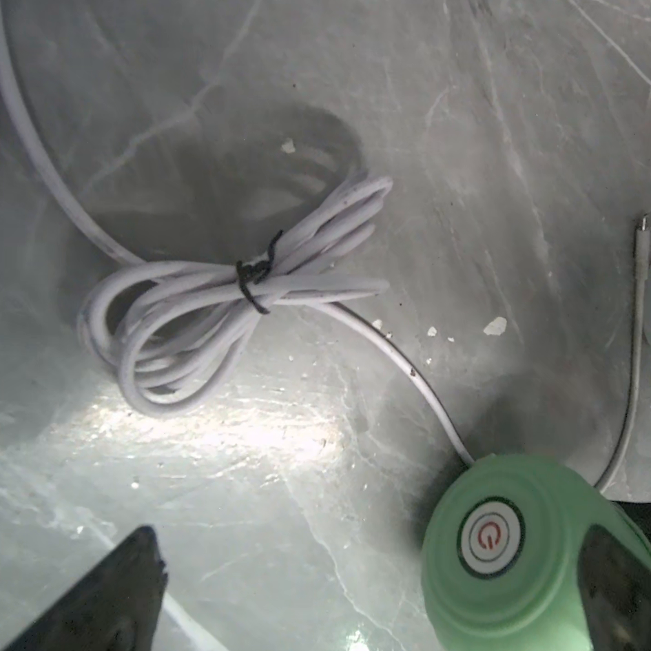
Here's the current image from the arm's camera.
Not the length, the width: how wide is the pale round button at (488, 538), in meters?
0.024 meters.
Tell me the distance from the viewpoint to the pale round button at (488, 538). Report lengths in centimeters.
17.5 centimeters.
